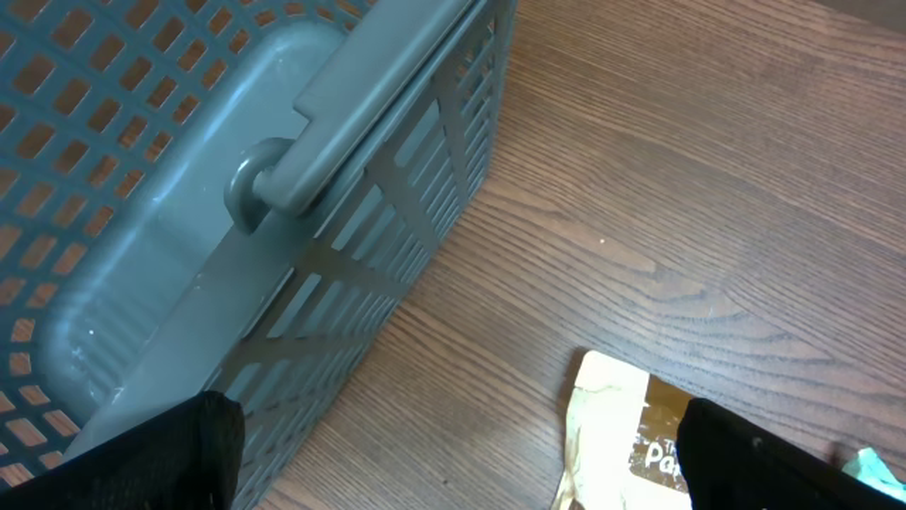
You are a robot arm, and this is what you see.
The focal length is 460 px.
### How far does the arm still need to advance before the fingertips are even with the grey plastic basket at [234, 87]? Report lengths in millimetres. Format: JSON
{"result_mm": 343}

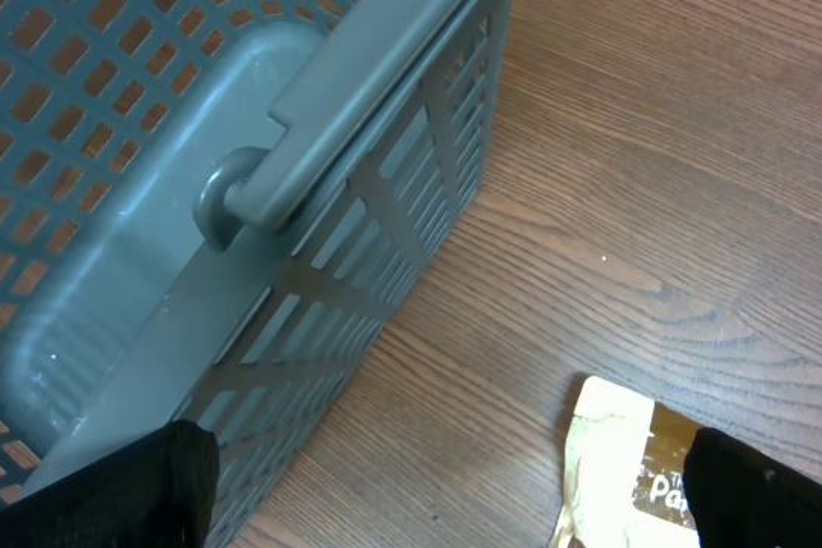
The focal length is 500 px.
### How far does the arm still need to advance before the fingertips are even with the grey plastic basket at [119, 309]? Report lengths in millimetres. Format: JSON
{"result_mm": 248}

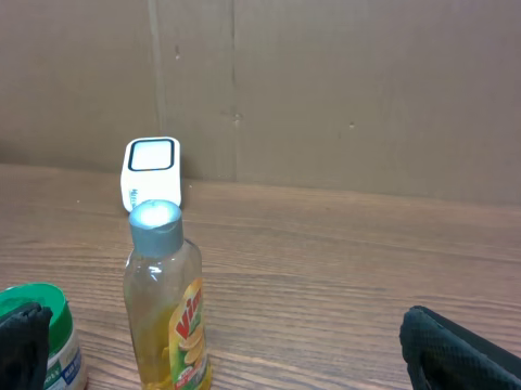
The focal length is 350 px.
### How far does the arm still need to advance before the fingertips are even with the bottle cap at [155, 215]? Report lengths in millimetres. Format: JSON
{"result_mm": 110}

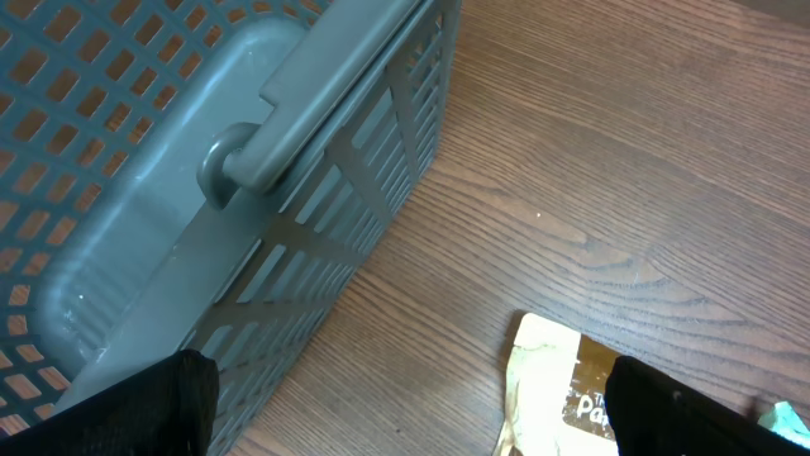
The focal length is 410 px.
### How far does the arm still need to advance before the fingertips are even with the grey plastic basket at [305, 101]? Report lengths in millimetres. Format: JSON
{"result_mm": 43}

